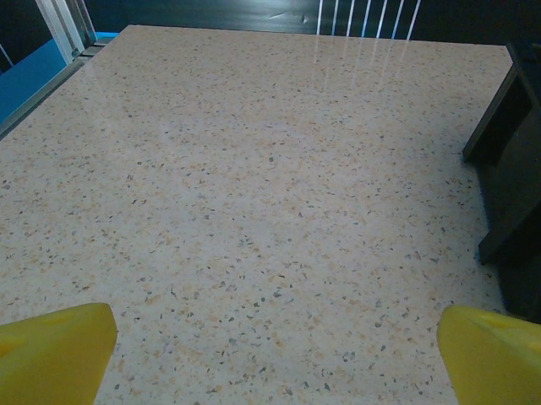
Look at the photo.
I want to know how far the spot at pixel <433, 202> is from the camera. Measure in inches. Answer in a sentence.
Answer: The range from the camera to the spot at pixel <433, 202> is 8.7 in.
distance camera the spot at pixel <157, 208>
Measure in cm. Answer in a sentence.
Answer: Along the camera's viewing axis, the spot at pixel <157, 208> is 21.8 cm out.
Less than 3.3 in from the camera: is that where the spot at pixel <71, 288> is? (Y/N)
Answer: N.
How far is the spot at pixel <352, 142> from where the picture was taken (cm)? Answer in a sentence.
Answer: In camera coordinates, the spot at pixel <352, 142> has a depth of 26.5 cm.
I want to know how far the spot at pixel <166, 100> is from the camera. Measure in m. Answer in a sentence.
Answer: Relative to the camera, the spot at pixel <166, 100> sits at a depth of 0.308 m.
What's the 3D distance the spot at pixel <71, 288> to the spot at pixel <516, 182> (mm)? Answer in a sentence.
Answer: The real-world distance between the spot at pixel <71, 288> and the spot at pixel <516, 182> is approximately 254 mm.
